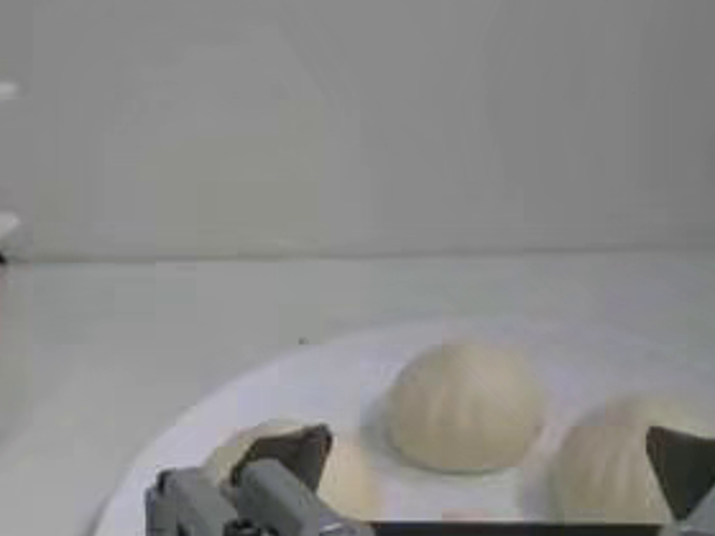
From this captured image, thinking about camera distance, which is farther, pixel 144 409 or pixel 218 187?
pixel 218 187

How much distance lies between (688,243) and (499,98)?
182mm

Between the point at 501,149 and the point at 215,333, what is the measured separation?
241 mm

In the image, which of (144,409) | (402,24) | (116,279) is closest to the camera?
(144,409)

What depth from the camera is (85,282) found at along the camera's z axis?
0.66 metres

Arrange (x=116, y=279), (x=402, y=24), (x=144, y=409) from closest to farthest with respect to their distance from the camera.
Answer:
(x=144, y=409) → (x=402, y=24) → (x=116, y=279)

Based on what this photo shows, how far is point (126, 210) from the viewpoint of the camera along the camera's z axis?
679 millimetres

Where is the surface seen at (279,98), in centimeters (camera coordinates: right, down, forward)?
(-5.5, -12.5, 62.0)

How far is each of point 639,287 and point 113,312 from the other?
1.274ft

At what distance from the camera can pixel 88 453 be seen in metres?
0.46

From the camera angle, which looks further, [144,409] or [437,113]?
[437,113]

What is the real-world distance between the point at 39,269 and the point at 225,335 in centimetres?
19.7

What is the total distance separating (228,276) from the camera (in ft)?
2.20

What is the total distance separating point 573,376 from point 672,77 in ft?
0.76

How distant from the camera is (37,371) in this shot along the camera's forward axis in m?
0.54

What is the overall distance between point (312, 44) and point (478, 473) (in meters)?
0.33

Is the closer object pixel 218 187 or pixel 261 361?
pixel 261 361

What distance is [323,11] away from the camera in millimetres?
588

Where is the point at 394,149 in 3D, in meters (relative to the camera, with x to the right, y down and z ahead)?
(0.029, -0.088, 0.619)

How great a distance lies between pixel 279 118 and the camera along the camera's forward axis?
0.63m

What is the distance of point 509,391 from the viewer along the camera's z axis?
1.348 feet

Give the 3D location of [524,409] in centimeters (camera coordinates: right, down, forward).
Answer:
(8.4, 7.0, 41.1)

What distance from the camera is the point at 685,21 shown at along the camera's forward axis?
545 mm
